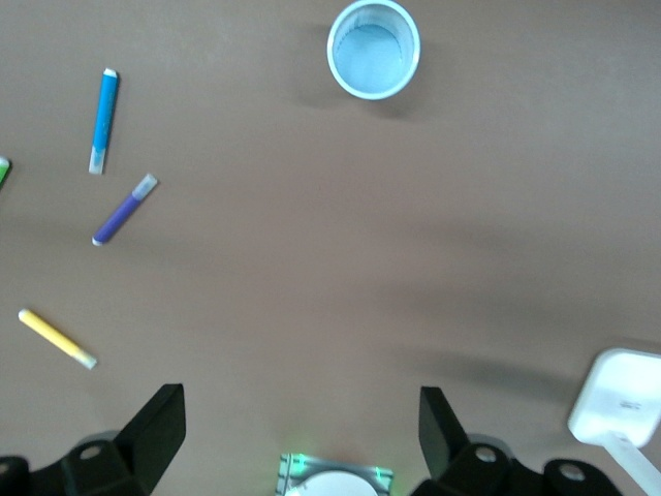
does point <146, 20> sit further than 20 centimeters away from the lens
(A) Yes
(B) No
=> A
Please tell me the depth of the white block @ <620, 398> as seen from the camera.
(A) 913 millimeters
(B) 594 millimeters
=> B
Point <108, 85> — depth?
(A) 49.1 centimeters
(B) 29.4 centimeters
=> A
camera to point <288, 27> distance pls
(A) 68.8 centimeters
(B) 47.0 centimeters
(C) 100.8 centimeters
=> B
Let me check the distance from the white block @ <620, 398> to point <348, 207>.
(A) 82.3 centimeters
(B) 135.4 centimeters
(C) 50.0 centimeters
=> C
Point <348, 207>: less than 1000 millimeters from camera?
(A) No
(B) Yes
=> B
